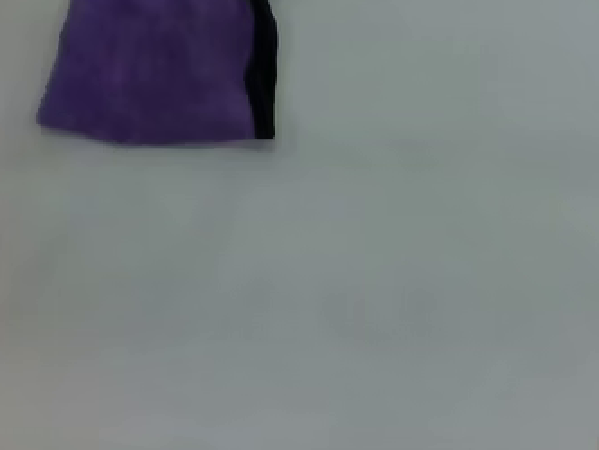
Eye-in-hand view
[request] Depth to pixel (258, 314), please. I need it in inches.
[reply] 20.0
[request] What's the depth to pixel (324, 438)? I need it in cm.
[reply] 48.0
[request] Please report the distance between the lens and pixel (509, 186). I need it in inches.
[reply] 21.2
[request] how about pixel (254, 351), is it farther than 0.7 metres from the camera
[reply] No
